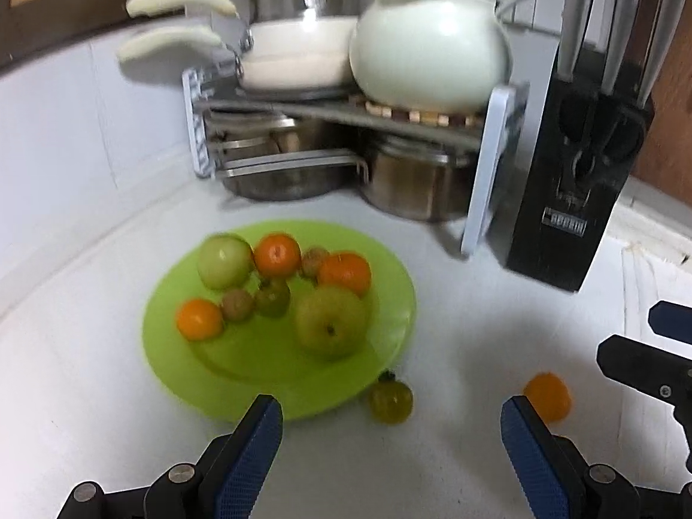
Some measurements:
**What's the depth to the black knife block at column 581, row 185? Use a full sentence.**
The camera depth at the black knife block at column 581, row 185 is 28.0 cm.

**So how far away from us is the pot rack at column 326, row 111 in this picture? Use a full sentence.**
From the viewpoint of this photo, the pot rack at column 326, row 111 is 31.7 cm away.

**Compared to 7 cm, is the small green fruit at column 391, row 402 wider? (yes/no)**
no

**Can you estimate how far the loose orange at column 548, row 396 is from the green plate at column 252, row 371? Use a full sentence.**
Measured in 3D, the distance from the green plate at column 252, row 371 to the loose orange at column 548, row 396 is 20.1 cm.

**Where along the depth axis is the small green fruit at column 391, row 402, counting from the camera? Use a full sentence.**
In this image, the depth of the small green fruit at column 391, row 402 is roughly 21.7 cm.

